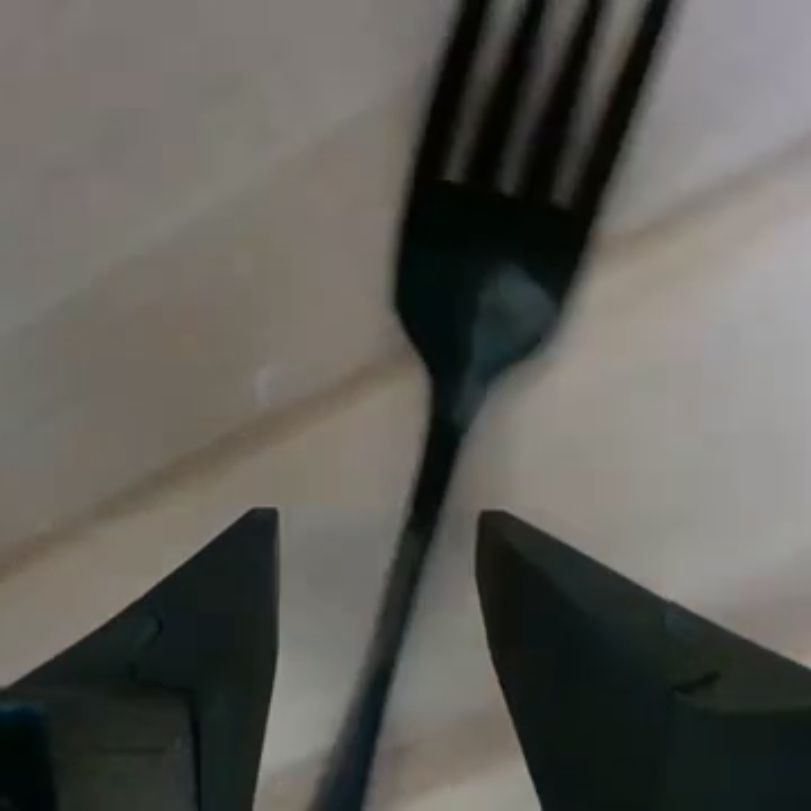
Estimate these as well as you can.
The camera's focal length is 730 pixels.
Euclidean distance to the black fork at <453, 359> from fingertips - 2.9 cm
